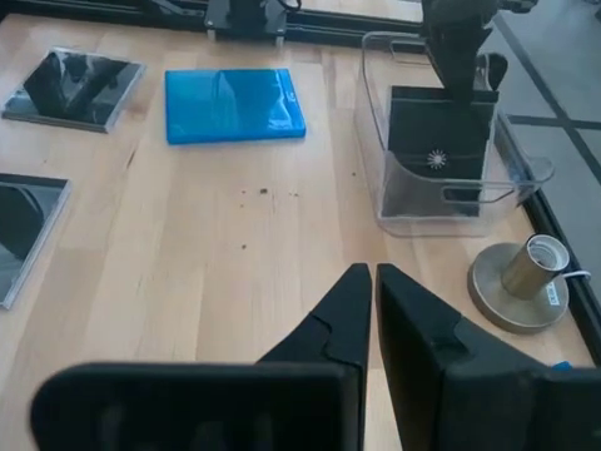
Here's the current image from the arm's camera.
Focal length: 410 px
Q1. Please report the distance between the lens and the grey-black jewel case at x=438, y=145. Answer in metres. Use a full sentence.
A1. Along the camera's viewing axis, the grey-black jewel case at x=438, y=145 is 0.417 m out.

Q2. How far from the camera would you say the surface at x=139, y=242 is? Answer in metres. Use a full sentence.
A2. From the viewpoint of this photo, the surface at x=139, y=242 is 0.415 m away.

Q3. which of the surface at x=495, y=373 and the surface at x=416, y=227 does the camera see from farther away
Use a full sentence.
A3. Of the surface at x=495, y=373 and the surface at x=416, y=227, the one with the larger depth is the surface at x=416, y=227.

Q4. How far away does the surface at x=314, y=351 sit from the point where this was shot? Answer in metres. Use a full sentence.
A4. The camera is separated from the surface at x=314, y=351 by 0.062 m.

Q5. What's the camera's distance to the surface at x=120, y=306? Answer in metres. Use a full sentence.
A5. From the viewpoint of this photo, the surface at x=120, y=306 is 0.373 m away.

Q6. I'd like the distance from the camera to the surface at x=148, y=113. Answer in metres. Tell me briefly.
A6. The surface at x=148, y=113 is at a depth of 0.528 m.

